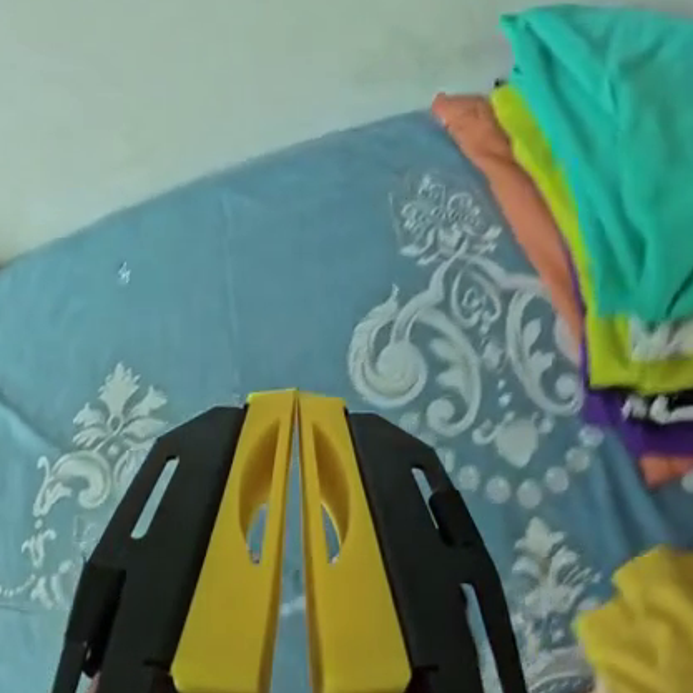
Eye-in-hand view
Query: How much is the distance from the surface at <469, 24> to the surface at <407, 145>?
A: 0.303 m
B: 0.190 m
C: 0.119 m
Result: B: 0.190 m
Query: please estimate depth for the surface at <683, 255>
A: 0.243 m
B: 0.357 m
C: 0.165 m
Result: A: 0.243 m
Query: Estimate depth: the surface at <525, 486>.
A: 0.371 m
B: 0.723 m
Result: A: 0.371 m
